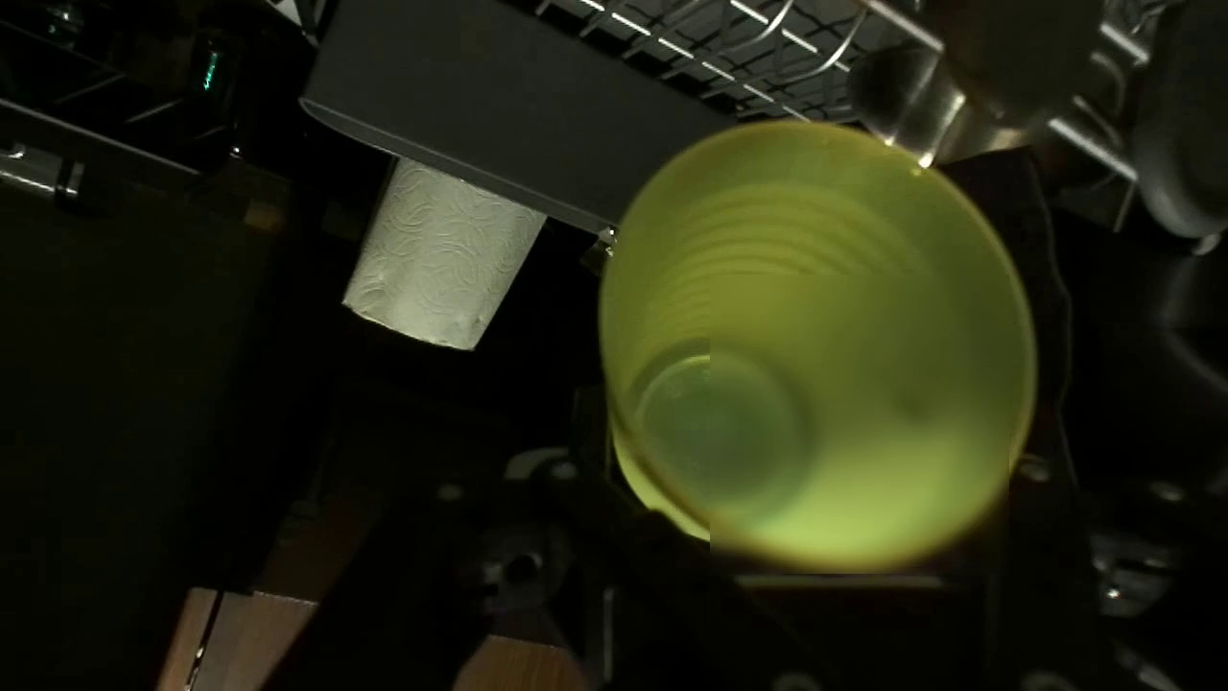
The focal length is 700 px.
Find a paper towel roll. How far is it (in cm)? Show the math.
Position in the image: (441, 259)
Opposite edges: (369, 231), (509, 289)
Span in pixels = √((509 − 369)² + (289 − 231)²) = 152 px
Real span ≈ 13.1 cm
Depth = focal length × real span ÷ span in pixels = 700 × 13.1 ÷ 152 = 60.3 cm
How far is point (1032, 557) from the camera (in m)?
0.092
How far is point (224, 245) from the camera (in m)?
1.360
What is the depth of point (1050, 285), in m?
0.261
